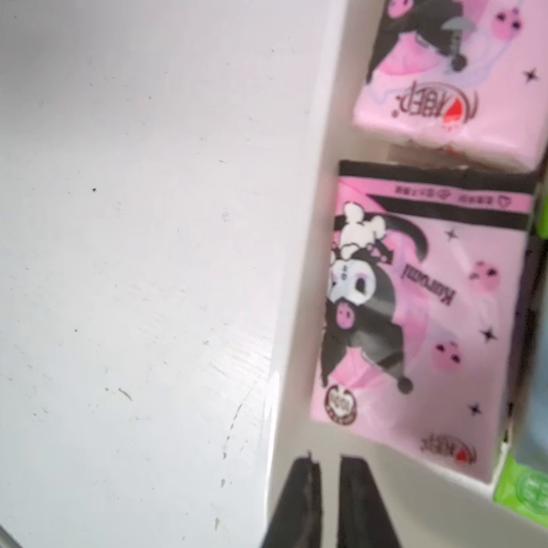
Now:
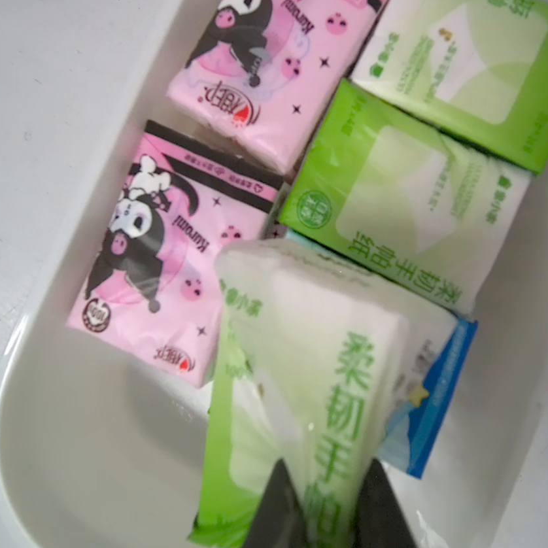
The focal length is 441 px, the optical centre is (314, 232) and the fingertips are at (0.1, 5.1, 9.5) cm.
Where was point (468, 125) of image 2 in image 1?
out of view
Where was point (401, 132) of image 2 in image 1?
out of view
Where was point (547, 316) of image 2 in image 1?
out of view
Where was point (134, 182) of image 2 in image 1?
[343, 238]
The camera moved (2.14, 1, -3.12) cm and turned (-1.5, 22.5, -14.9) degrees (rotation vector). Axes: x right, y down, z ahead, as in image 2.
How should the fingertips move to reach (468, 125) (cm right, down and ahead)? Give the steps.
In image 1: out of view, so can't triangulate
Estimated depth ≈ 14.6 cm
Right of the camera ≈ 5.1 cm
Down from the camera ≈ -3.3 cm
Offset = (right, down, depth) - fingertips = (5.1, -3.3, 14.6) - (0.1, 5.1, 9.5) = (5.0, -8.4, 5.1) cm
Is that point where the fingertips would close? no
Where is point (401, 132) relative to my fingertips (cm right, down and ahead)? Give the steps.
In image 1: out of view, so can't triangulate
Estimated depth ≈ 14.7 cm
Right of the camera ≈ 2.9 cm
Down from the camera ≈ -3.1 cm
Offset = (right, down, depth) - fingertips = (2.9, -3.1, 14.7) - (0.1, 5.1, 9.5) = (2.8, -8.2, 5.2) cm
Is that point where the fingertips would close? no
